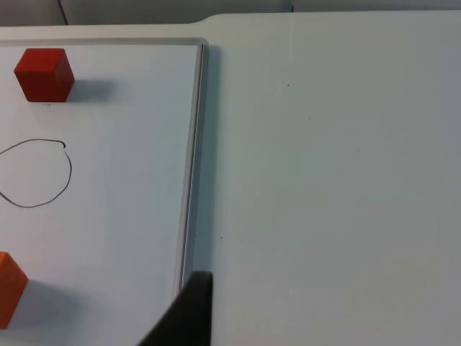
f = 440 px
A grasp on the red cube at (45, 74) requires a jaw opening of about 2.8 inches.
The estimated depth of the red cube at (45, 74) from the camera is 21.4 inches.
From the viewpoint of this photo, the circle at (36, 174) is 19.6 inches away.
